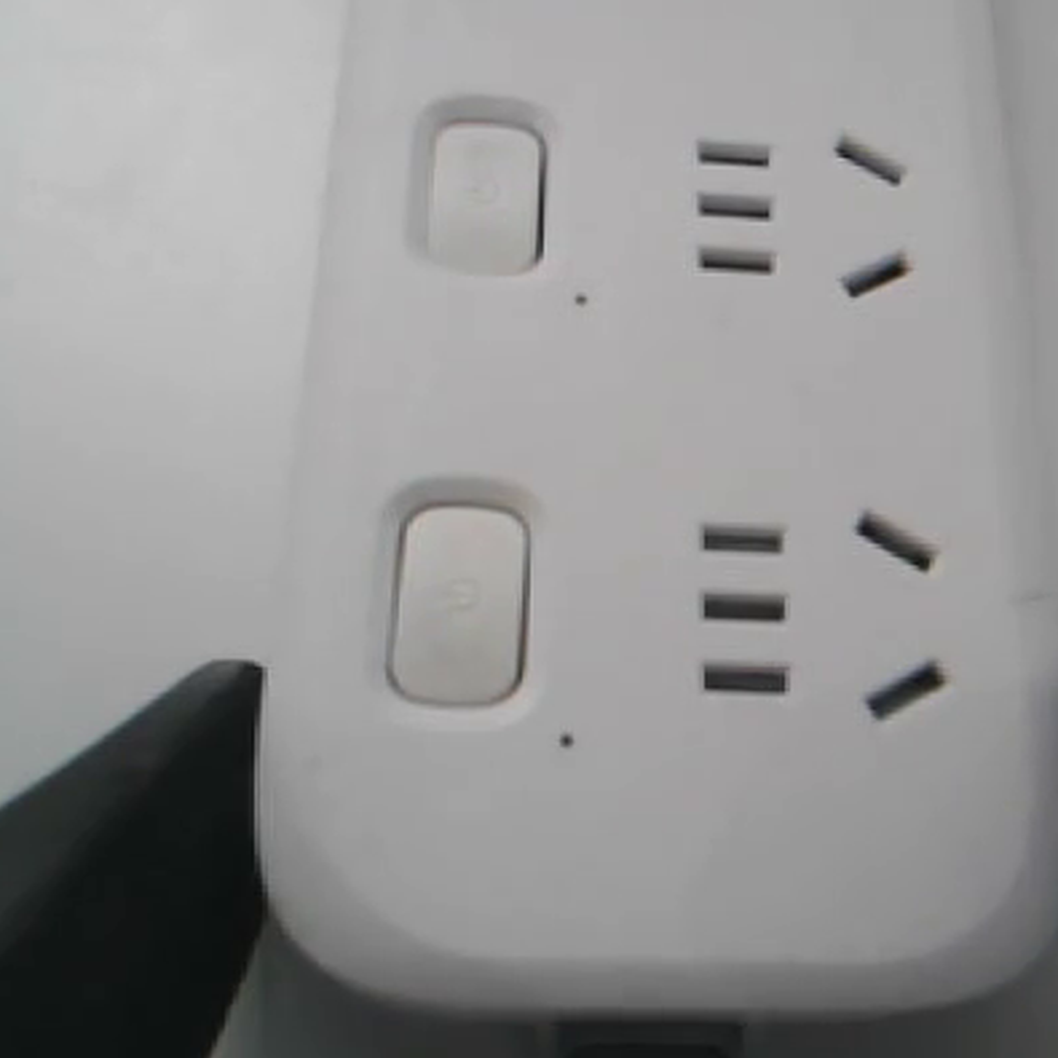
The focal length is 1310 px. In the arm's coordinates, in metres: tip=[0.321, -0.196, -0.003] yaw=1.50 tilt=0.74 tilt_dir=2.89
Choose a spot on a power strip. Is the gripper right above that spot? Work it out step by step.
Power strip: at (662, 405)
Going straight down, the gripper lands at: (675, 803)
Offset right in the image ~ -0.003 m
Offset up in the image ~ 0.033 m
Image right, in the arm's axes = (cos(yaw), sin(yaw)) = (cos(1.50), sin(1.50)) = (0.071, 0.997)
Image up, in the arm's axes = (-sin(yaw), cos(yaw)) = (-0.997, 0.071)
Move = offset right * image right + offset up * image up = -0.003 * (0.071, 0.997) + 0.033 * (-0.997, 0.071) = (-0.033, -0.001) m
Target = tip + move = (0.321, -0.196) + (-0.033, -0.001) = (0.288, -0.197) m
Distance to move = sqrt((-0.033)**2 + (-0.001)**2) = 0.033 m
Lined up (within 0.02 m)? 0.033 >= 0.02, so no
